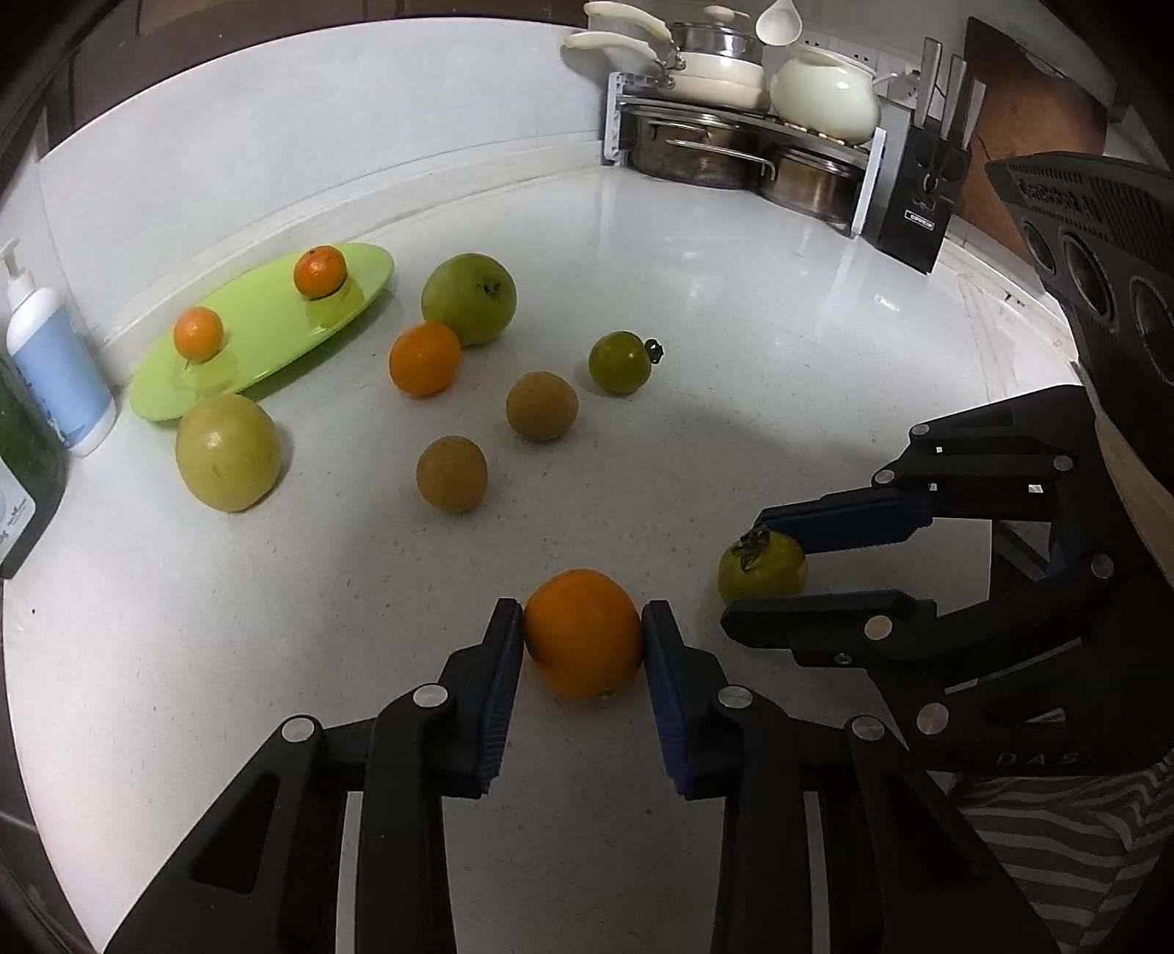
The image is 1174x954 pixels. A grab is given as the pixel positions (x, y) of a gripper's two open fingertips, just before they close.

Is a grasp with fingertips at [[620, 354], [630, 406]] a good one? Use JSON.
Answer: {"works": true}

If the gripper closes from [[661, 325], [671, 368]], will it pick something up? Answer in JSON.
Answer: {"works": false, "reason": "finger_hits_object"}

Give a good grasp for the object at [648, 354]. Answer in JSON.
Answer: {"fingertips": [[547, 373], [697, 377]]}

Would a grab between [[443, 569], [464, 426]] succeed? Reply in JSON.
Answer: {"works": true}

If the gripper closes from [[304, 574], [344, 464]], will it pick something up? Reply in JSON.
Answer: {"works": false, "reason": "misses"}

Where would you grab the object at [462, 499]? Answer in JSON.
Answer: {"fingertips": [[396, 507], [517, 471]]}

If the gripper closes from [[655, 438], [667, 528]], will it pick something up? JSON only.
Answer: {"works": false, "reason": "misses"}

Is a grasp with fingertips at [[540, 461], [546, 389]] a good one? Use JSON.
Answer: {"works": true}

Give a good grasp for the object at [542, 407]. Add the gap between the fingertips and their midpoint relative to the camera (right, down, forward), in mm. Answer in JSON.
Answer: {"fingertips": [[497, 417], [590, 429]], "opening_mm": 40, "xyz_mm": [-16, -31, 185]}

